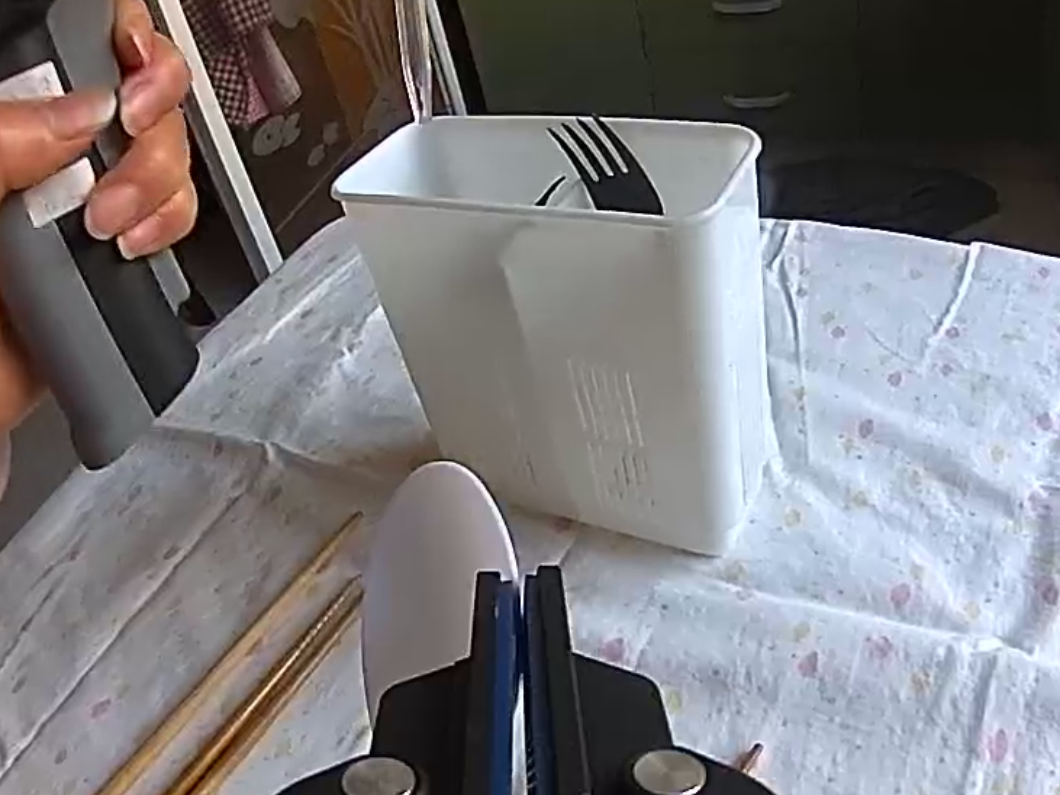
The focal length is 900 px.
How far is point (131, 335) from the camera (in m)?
0.21
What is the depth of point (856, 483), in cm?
35.7
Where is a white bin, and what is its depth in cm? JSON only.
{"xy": [585, 357], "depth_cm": 30.2}
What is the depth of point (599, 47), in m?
1.89
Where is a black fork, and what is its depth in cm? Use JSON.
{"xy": [601, 161], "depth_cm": 30.9}
